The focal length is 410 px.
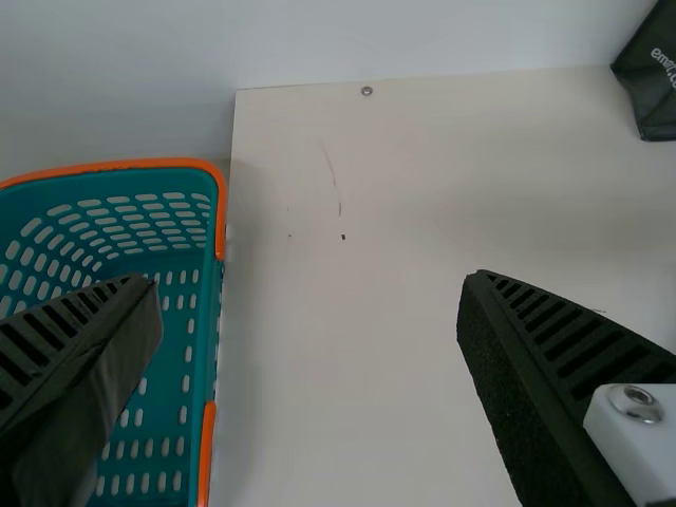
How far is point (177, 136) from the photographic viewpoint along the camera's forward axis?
60.9 cm

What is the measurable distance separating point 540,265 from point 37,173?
543 mm

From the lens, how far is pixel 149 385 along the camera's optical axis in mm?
523

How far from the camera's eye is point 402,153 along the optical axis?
484 millimetres

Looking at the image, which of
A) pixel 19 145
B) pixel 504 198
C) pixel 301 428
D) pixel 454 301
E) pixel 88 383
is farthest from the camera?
pixel 19 145

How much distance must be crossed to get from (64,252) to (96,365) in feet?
1.71

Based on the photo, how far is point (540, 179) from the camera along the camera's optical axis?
1.511ft

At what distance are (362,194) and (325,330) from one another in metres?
0.16

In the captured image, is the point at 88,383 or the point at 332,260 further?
the point at 332,260

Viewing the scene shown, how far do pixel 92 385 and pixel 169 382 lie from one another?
496mm

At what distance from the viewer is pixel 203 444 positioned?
305 millimetres

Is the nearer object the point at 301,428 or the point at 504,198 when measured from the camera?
the point at 301,428

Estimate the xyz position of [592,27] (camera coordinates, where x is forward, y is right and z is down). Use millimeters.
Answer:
(480, 299, -258)

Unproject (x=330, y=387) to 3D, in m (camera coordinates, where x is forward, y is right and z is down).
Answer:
(0.381, -0.007, 0.130)

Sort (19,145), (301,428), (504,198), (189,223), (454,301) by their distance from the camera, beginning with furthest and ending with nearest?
(19,145) → (189,223) → (504,198) → (454,301) → (301,428)

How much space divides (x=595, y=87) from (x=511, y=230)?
241mm

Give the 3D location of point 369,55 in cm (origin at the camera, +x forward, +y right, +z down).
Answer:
(50.1, 3.8, -23.4)

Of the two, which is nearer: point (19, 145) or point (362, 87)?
point (362, 87)

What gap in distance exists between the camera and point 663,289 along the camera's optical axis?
402 mm

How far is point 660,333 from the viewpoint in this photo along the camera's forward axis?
1.265 feet

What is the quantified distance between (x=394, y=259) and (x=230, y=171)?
0.22m

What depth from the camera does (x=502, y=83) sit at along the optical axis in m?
0.52

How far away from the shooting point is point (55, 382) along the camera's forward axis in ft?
0.24
